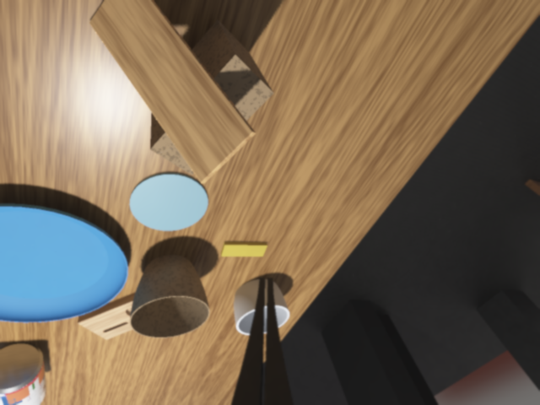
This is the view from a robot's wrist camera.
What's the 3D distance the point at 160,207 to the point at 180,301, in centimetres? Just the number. 17
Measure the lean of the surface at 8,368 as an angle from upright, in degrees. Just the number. 0
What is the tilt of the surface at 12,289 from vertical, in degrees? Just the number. 90
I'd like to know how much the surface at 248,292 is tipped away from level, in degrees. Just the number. 82
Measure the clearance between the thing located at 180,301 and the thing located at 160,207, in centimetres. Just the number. 5
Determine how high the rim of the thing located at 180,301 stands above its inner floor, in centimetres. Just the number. 8
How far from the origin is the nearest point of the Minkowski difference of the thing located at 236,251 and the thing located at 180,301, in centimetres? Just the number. 4
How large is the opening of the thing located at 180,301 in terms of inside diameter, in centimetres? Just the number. 10
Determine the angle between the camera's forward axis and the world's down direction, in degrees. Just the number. 44
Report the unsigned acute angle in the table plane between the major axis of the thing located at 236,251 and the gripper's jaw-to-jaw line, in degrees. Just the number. 17
